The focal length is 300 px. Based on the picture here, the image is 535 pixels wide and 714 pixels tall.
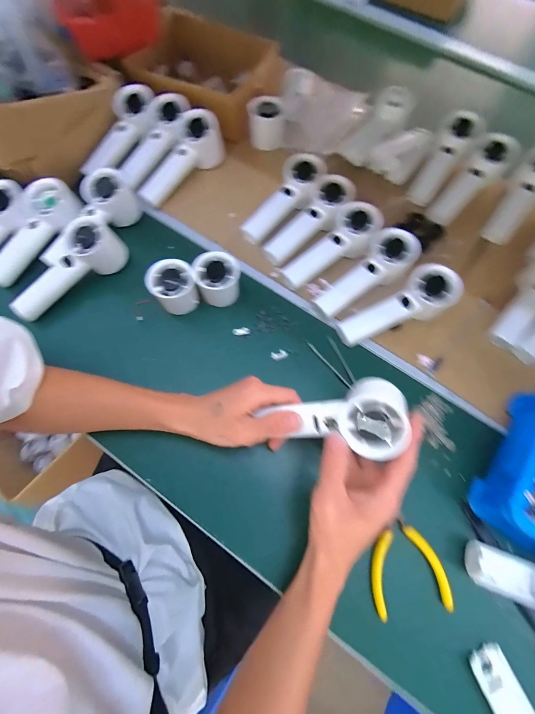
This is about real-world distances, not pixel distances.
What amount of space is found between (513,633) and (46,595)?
1.477 feet

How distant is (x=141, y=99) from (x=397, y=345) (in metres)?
0.529

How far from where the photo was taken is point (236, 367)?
42.7 centimetres

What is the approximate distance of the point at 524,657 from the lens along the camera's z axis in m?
0.304

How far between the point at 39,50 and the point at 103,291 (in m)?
0.354

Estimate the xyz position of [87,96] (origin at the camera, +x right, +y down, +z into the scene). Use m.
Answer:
(-0.248, -0.357, 0.408)

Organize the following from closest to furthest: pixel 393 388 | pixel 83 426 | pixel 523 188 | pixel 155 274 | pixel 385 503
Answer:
pixel 385 503 < pixel 393 388 < pixel 83 426 < pixel 155 274 < pixel 523 188

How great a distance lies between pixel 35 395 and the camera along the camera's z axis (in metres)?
0.309

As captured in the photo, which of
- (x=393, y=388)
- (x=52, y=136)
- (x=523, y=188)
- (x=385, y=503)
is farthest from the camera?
(x=523, y=188)

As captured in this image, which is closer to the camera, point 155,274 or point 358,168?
point 155,274

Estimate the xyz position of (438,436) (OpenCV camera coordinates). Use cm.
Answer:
(21.4, 9.9, 37.2)

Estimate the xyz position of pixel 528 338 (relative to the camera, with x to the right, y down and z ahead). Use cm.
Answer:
(35.2, -2.5, 40.0)

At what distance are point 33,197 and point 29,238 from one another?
5.5 cm

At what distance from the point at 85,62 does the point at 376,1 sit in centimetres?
69.0

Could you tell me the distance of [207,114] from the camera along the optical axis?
0.434m

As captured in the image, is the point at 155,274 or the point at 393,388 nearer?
the point at 393,388

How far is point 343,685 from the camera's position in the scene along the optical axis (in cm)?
101.9

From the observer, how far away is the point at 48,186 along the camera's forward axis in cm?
40.1

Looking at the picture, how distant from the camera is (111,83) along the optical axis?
0.453 metres

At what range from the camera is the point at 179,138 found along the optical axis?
0.454 m

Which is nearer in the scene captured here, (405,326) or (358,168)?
(405,326)

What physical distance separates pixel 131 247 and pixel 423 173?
48.8 cm

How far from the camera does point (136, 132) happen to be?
0.465 metres
